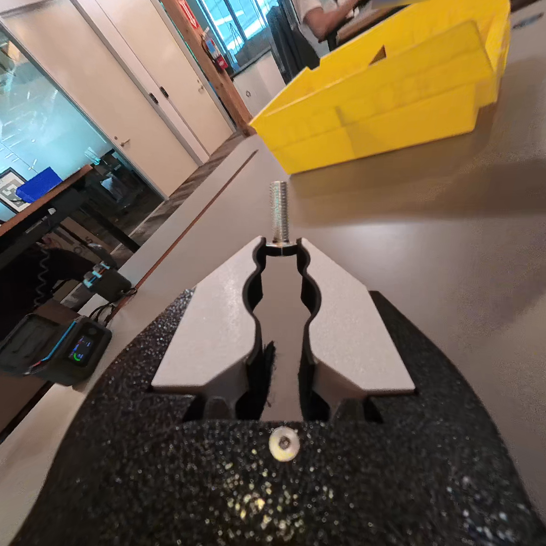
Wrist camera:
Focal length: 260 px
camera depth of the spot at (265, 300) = 265 mm
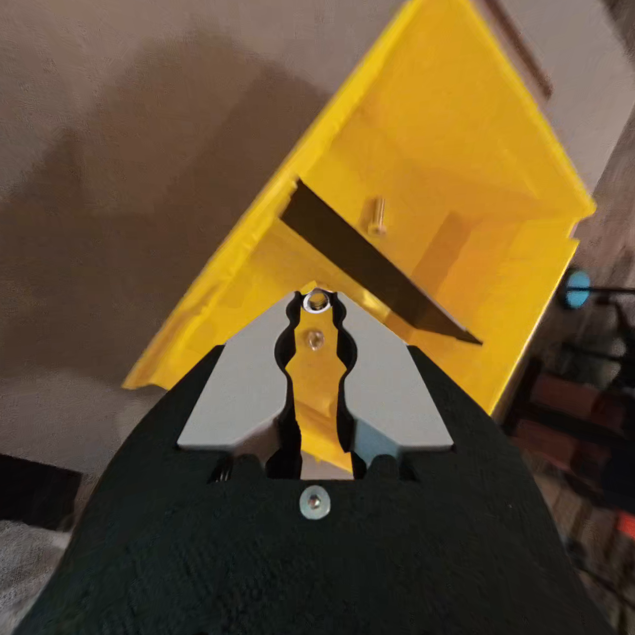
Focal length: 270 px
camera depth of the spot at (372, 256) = 193 mm
